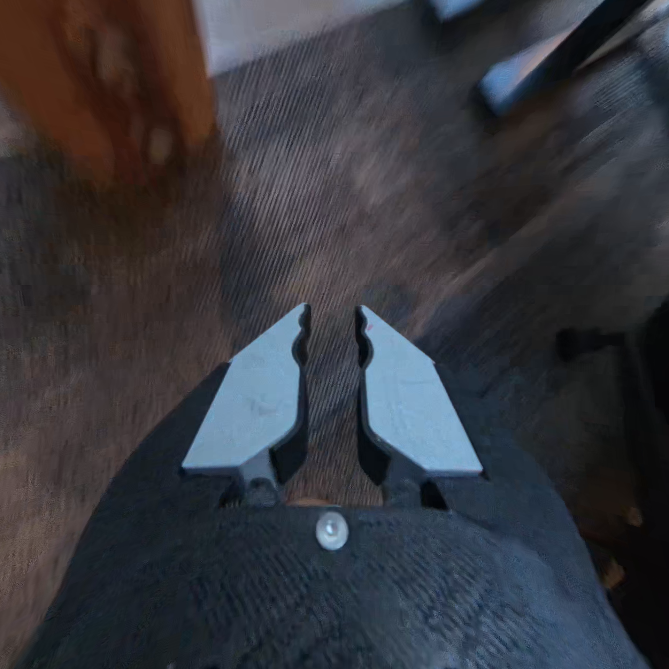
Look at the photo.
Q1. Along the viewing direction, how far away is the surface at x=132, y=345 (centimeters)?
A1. That's 36.3 centimeters.

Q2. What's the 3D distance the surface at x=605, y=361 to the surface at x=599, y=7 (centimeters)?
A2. About 66.0 centimeters apart.

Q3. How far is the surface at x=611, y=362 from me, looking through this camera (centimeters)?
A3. It's 60.8 centimeters away.

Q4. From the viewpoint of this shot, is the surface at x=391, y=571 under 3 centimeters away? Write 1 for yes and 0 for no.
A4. 0

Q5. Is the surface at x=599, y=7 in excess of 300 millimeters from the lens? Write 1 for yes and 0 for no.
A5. 1

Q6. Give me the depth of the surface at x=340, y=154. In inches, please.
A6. It's about 17.8 inches away.

